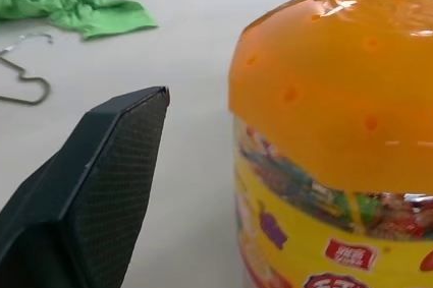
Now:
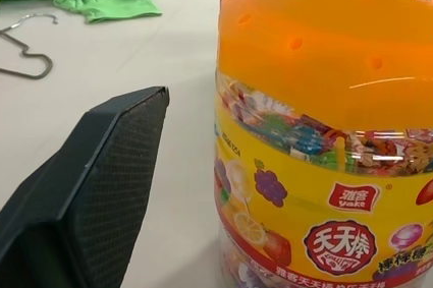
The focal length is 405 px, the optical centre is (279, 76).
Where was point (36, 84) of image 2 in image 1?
[33, 110]
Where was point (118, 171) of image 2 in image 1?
on the gripper
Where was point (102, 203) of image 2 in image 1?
on the gripper
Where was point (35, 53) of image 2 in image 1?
[32, 77]
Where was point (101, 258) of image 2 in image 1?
on the gripper
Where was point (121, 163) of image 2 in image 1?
on the gripper
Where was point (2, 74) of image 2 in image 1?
out of view
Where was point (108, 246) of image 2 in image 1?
on the gripper
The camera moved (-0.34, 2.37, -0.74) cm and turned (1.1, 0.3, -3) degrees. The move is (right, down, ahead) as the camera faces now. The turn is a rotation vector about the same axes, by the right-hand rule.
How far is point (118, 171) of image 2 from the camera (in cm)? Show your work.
In image 1: it moves with the camera, so can't triangulate
Estimated depth ≈ 7.1 cm
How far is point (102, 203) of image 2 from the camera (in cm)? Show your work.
In image 1: it moves with the camera, so can't triangulate
Estimated depth ≈ 6.5 cm
